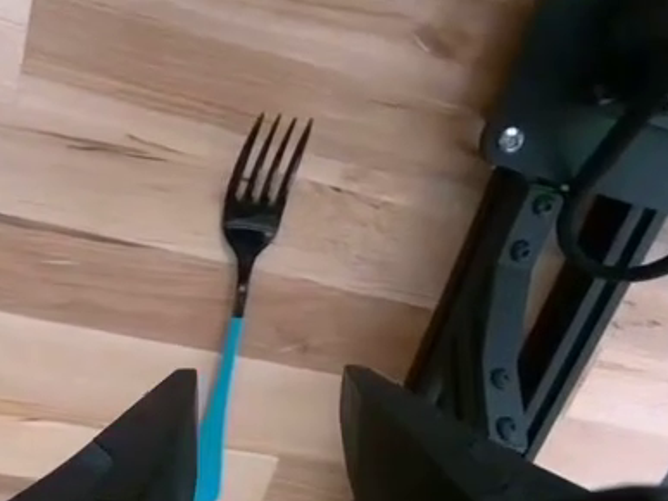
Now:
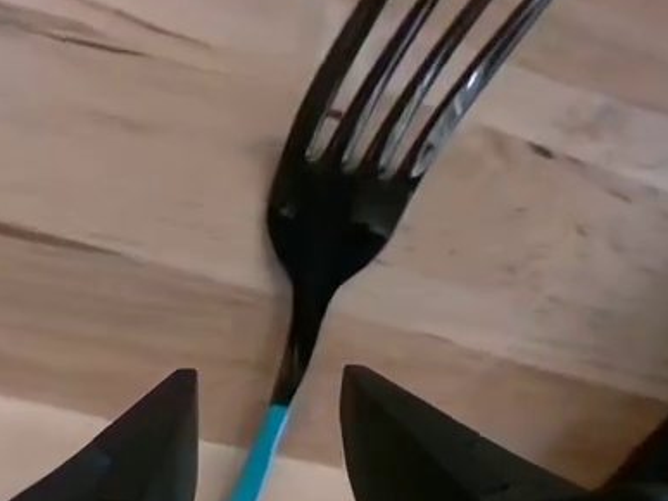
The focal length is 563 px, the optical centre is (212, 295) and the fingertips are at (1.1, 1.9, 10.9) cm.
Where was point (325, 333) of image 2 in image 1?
[252, 282]
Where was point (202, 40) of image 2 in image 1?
[188, 153]
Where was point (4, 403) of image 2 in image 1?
[96, 334]
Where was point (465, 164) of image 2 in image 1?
[304, 196]
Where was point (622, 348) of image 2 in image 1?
[397, 280]
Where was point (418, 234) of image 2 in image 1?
[289, 229]
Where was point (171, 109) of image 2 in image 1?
[177, 181]
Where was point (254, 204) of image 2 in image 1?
[216, 221]
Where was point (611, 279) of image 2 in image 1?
[381, 245]
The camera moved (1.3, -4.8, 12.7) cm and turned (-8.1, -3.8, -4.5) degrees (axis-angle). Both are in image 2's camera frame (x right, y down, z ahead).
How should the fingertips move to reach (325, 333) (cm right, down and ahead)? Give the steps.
In image 1: (252, 282)
Lens distortion: small
Without the rotation = (252, 282) rotated by (8.1, 3.8, 4.5) degrees = (295, 206)
Disparity in y = 206 − 333 = -127 px
Pixels from centre = 206 − 295 = -89 px
Depth = (focal length × move down − pixels from centre × move ahead) / disparity = (563 × (-4.8) − (-89) × 12.7) / (-127) = (-2702.4 − (-1130.3)) / (-127) = -1572.1 / (-127) = 12.4 cm
Right of the camera = (x − centre x) × depth / focal length = (325 − 212) × 12.4 / 563 = 2.5 cm
Down from the camera = (y − centre y) × depth / focal length = (333 − 295) × 12.4 / 563 = 0.8 cm
From the fingertips = (right, down, depth) − fingertips = (2.5, 0.8, 12.4) − (1.1, 1.9, 10.9) = (1.4, -1.1, 1.5) cm
Is that point where the fingertips would close? no
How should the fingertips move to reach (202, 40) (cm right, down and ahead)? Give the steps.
In image 1: (188, 153)
Lens distortion: small
Without the rotation = (188, 153) rotated by (8.1, 3.8, 4.5) degrees = (240, 65)
Disparity in x = 240 − 202 = 38 px
Pixels from centre = 240 − 212 = 28 px
Depth = (focal length × move right − pixels from centre × move ahead) / disparity = (563 × 1.3 − 28 × 12.7) / 38 = (731.9 − 355.6) / 38 = 376.3 / 38 = 9.9 cm
Right of the camera = (x − centre x) × depth / focal length = (202 − 212) × 9.9 / 563 = -0.2 cm
Down from the camera = (y − centre y) × depth / focal length = (40 − 295) × 9.9 / 563 = -4.5 cm
From the fingertips = (right, down, depth) − fingertips = (-0.2, -4.5, 9.9) − (1.1, 1.9, 10.9) = (-1.3, -6.4, -1.0) cm
Is that point where the fingertips would close? no
